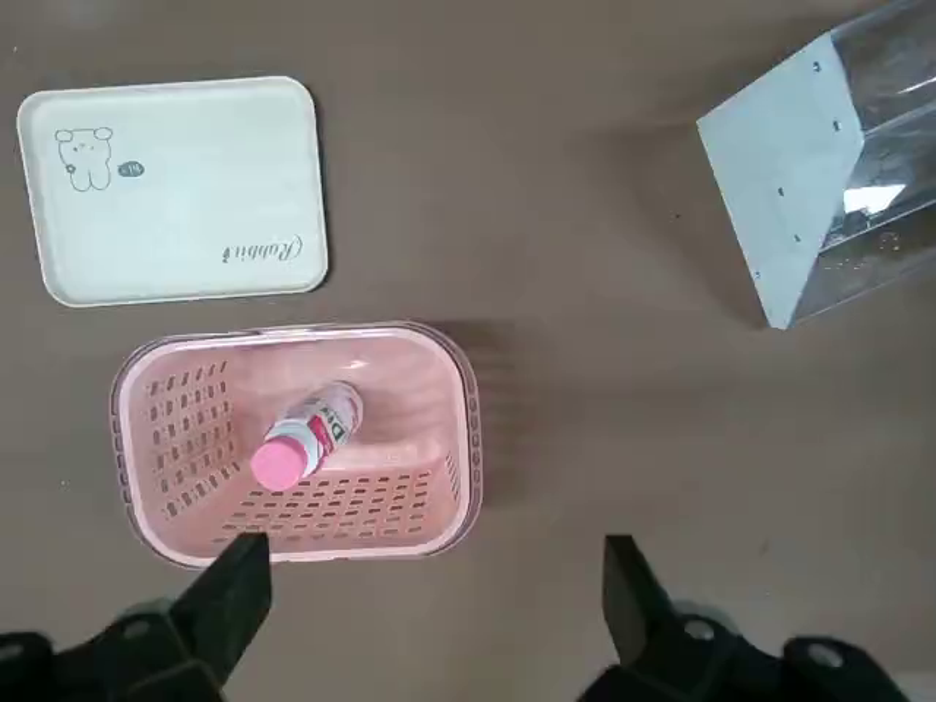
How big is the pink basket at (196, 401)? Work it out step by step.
True span ≈ 29.8 cm
Opposite edges: (116, 453), (480, 435)
Span in pixels = √((480 − 116)² + (453 − 435)²) = 364 px
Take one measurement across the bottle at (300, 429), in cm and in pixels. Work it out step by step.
True span ≈ 4.9 cm
Opposite edges: (286, 414), (325, 455)
Span in pixels = √((325 − 286)² + (455 − 414)²) = 57 px
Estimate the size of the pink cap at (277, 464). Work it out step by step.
True span ≈ 4.1 cm
Opposite edges: (260, 482), (300, 443)
Span in pixels = √((300 − 260)² + (482 − 443)²) = 56 px
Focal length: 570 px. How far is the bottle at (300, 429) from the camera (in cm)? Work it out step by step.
Distance from the camera = focal length × true span ÷ span in pixels = 570 × 4.9 ÷ 57 = 49.0 cm
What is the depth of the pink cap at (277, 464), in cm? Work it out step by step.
Distance from the camera = focal length × true span ÷ span in pixels = 570 × 4.1 ÷ 56 = 41.7 cm
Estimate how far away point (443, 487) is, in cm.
56.6
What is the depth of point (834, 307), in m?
0.62
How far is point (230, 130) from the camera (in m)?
0.59
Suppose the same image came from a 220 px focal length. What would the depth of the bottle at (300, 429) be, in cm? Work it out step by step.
Distance from the camera = focal length × true span ÷ span in pixels = 220 × 4.9 ÷ 57 = 18.9 cm
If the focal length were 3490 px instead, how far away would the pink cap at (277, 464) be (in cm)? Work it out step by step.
Distance from the camera = focal length × true span ÷ span in pixels = 3490 × 4.1 ÷ 56 = 255.5 cm
